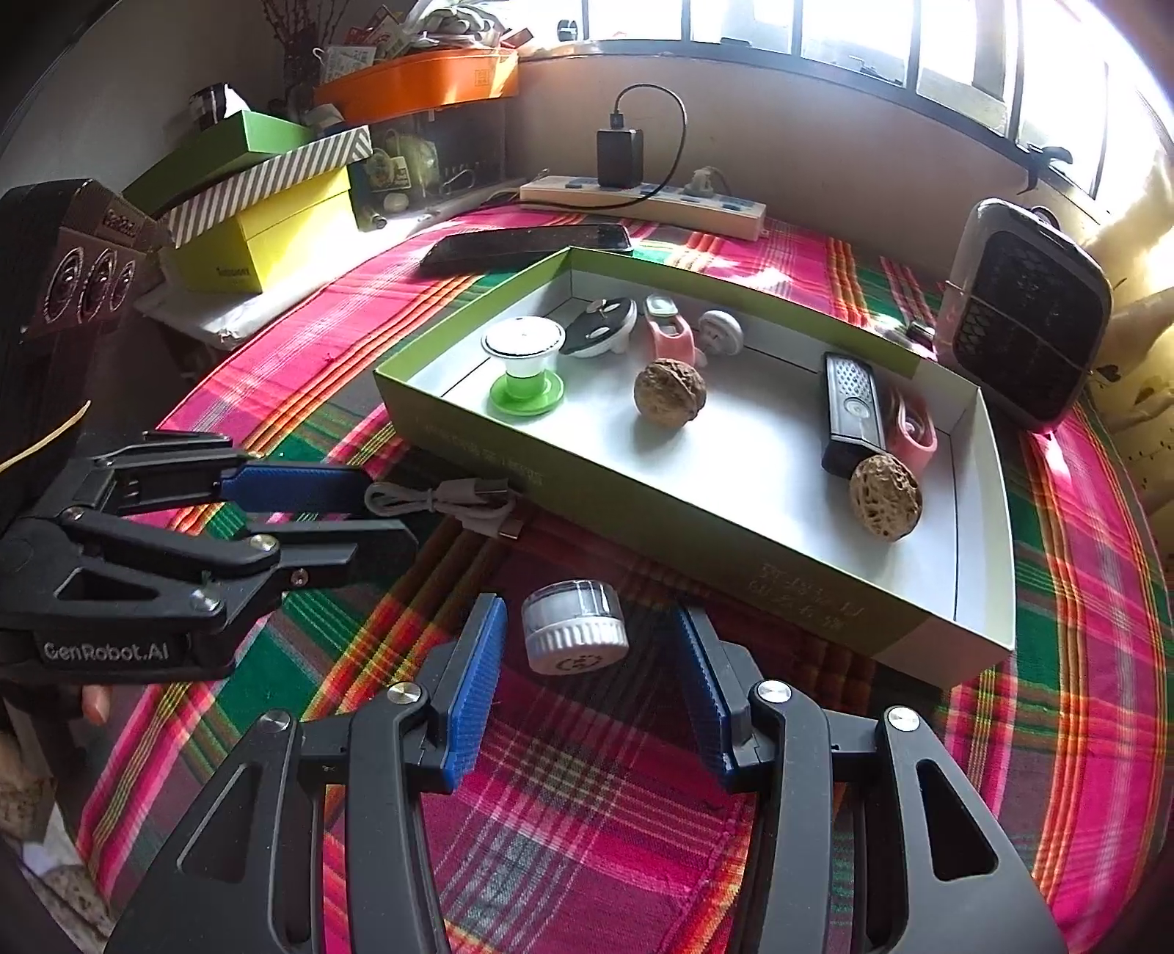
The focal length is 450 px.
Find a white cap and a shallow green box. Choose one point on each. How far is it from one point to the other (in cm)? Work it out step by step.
White cap: pixel (572, 624), depth: about 10.7 cm
Shallow green box: pixel (731, 498), depth: about 16.1 cm
Gap in the image plane: about 6.5 cm
Depth gap = 16.1 - 10.7 = 5.4 cm
Distance = sqrt(gap in the image plane^2 + depth gap^2) = sqrt(6.5^2 + 5.4^2) = 8.5 cm
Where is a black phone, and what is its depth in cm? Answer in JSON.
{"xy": [495, 249], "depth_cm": 30.1}
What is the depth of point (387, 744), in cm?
5.8
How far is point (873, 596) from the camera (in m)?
0.100
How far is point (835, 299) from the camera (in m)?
0.281
